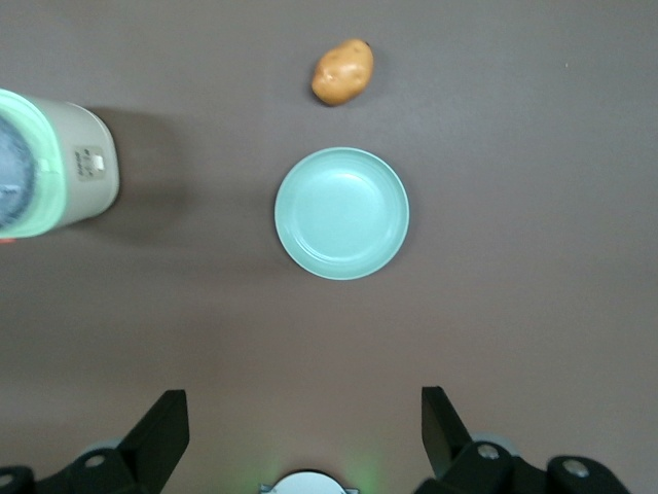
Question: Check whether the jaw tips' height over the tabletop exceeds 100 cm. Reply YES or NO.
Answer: NO

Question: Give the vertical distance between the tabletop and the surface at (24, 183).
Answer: Its height is 17.7 cm.

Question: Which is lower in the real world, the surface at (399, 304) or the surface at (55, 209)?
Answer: The surface at (399, 304) is lower.

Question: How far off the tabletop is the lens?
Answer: The camera is at 60.5 cm.

